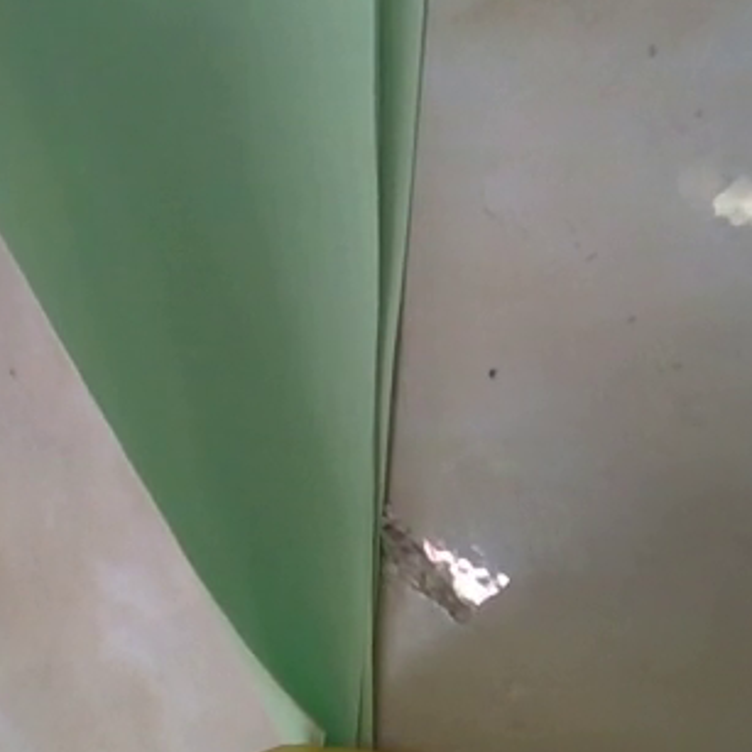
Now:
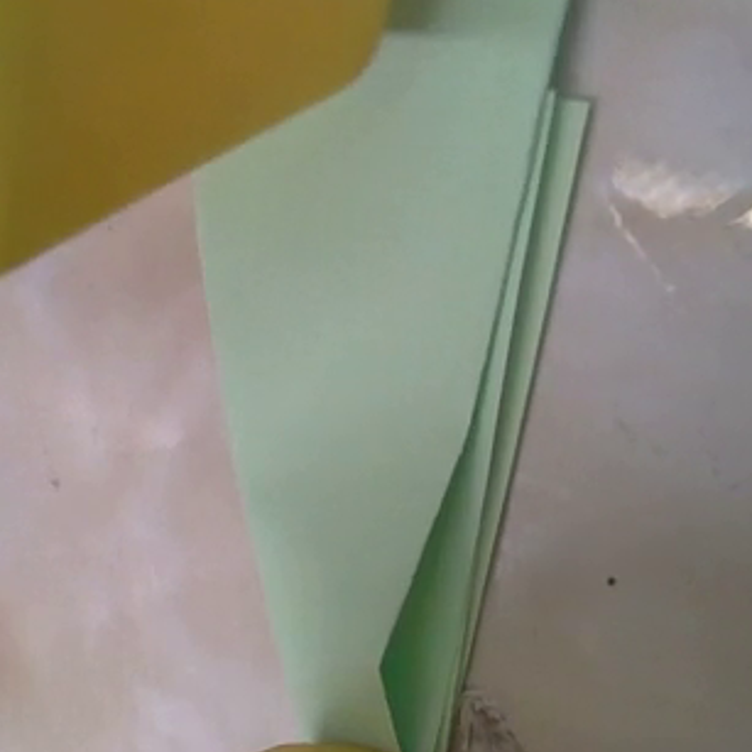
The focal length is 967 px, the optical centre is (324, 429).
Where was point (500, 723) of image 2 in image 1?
[406, 536]
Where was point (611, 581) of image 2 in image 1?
[492, 373]
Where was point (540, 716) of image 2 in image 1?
[439, 522]
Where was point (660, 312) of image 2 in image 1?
[514, 95]
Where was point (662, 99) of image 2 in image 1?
out of view
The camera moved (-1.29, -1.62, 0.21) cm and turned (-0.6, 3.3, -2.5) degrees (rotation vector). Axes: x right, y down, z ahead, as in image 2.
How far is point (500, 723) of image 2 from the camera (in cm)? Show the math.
In image 1: (406, 536)
Lens distortion: small
With the camera's turn undone = (406, 536) rotated by (0.6, -3.3, 2.5) degrees = (346, 528)
Shift in y = 528 − 723 = -195 px
Pixels from centre = 528 − 429 = 99 px
Depth = (focal length × move down − pixels from centre × move ahead) / shift = (967 × (-1.62) − 99 × 0.21) / (-195) = (-1566.54 − 20.79) / (-195) = -1587.33 / (-195) = 8.1 cm
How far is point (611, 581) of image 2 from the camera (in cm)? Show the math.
In image 1: (492, 373)
Lens distortion: small
With the camera's turn undone = (492, 373) rotated by (0.6, -3.3, 2.5) degrees = (438, 369)
Shift in y = 369 − 581 = -212 px
Pixels from centre = 369 − 429 = -60 px
Depth = (focal length × move down − pixels from centre × move ahead) / shift = (967 × (-1.62) − (-60) × 0.21) / (-212) = (-1566.54 − (-12.6)) / (-212) = -1553.94 / (-212) = 7.3 cm
